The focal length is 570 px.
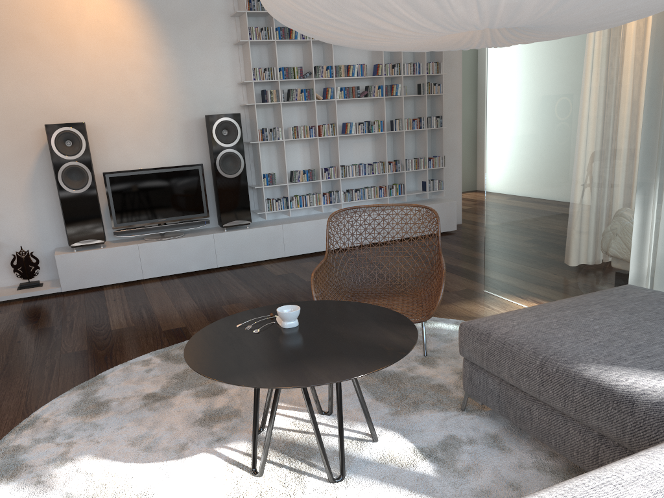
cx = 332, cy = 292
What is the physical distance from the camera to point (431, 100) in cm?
597

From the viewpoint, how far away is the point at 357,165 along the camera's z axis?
18.4 feet

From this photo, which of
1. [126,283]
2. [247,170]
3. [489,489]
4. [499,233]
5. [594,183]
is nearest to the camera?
[489,489]

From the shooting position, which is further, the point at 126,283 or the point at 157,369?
the point at 126,283

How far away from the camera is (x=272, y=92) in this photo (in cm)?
511

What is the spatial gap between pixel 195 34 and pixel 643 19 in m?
3.62

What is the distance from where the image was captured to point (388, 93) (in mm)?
5550

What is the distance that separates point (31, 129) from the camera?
4620mm

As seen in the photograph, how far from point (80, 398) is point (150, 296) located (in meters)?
1.75

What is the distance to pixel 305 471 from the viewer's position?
2079 mm

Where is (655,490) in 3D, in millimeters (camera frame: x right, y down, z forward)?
(683, 419, 1212)

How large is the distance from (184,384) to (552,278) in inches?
86.0

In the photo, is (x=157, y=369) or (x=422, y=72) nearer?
(x=157, y=369)

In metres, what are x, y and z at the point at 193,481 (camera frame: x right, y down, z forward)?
(-0.50, 0.68, 2.06)

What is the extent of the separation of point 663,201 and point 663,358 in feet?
3.88

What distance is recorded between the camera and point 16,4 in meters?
4.38

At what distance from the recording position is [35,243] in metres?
4.83

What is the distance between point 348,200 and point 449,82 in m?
1.72

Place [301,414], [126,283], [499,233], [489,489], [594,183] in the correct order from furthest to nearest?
[126,283] → [499,233] → [594,183] → [301,414] → [489,489]

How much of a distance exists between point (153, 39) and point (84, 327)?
8.38 ft

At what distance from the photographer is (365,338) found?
2035 millimetres

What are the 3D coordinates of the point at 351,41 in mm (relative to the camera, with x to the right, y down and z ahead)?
(62, -813, 1862)

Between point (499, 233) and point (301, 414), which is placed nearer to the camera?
point (301, 414)
